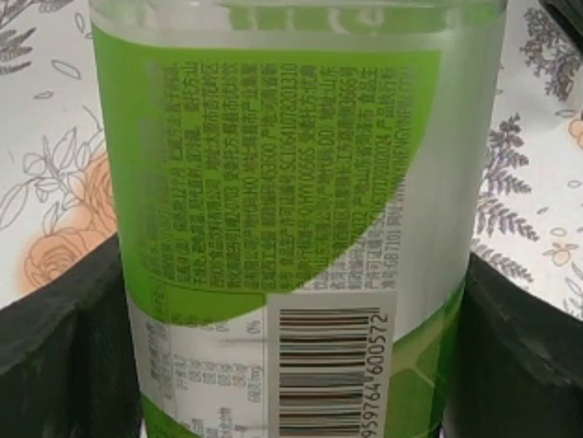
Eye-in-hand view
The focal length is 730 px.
> What is the distance between the camera and the point at column 326, row 390, in m? Answer in JSON.
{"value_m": 0.106}
> Length of the straight line joining the point at column 21, row 127 and the point at column 164, row 86, in m? Answer in JSON.
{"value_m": 0.226}
> What's the depth of the point at column 433, row 30 in this frame, in m? Answer in JSON.
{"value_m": 0.081}
> Compute the depth of the point at column 408, row 403 in camera coordinates. Answer in m. Answer in JSON.
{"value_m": 0.109}
> Estimate the camera's range to the point at column 164, row 86. Answer in m. Answer in JSON.
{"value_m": 0.084}
